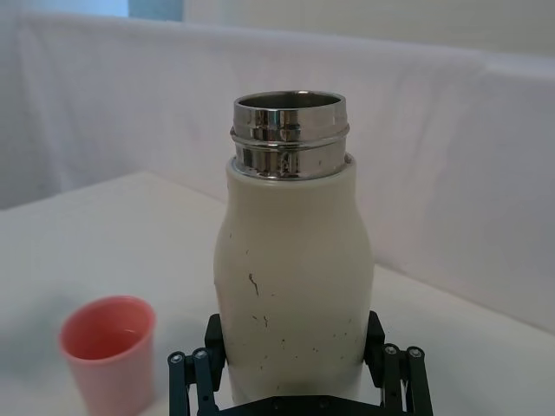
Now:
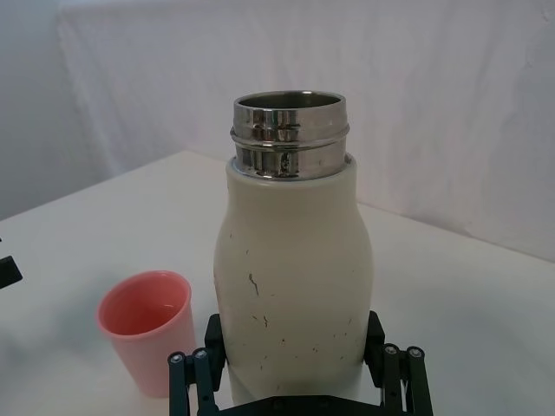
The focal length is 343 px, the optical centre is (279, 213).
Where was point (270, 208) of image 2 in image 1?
moved
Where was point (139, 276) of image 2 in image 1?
[103, 300]
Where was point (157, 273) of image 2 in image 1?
[121, 298]
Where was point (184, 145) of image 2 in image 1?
[144, 167]
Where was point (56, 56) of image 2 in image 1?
[12, 64]
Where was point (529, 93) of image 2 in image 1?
[455, 156]
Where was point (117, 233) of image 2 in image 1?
[70, 254]
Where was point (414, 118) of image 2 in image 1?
[363, 166]
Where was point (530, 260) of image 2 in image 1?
[454, 296]
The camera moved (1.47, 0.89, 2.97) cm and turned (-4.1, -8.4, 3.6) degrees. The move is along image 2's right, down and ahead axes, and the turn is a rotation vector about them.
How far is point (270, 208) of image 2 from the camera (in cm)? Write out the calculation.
In image 1: it moved, so can't triangulate
Depth by eye ≈ 11.0 cm
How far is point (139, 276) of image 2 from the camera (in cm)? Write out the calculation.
In image 1: (103, 300)
Lens distortion: small
Corrected for the turn = (103, 300) rotated by (4.1, 8.4, -3.6) degrees = (169, 278)
Disparity in x = 169 - 139 = 30 px
Pixels from centre = 169 - 279 = -110 px
Depth = (focal length · move right - pixels from centre · move ahead) / disparity = (343 · 1.47 - (-110) · 2.97) / 30 = (504.21 - (-326.7)) / 30 = 830.91 / 30 = 27.7 cm
